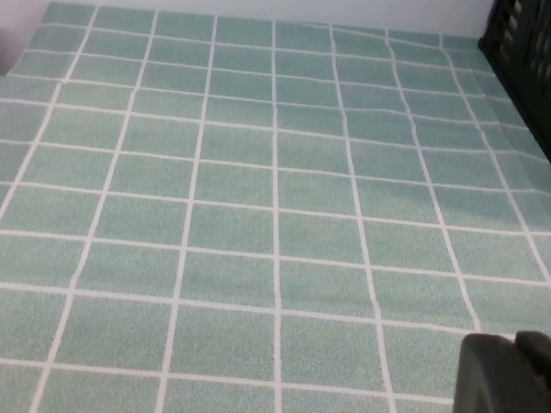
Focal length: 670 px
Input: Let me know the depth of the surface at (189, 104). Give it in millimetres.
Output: 447 mm
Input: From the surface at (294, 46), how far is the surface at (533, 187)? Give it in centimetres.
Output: 21.6 cm
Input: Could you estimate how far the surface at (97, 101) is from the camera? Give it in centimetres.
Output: 43.8 cm
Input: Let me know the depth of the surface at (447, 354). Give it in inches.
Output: 11.9 in
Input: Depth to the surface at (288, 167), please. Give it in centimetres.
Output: 40.3 cm
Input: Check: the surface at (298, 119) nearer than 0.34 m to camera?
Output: nope
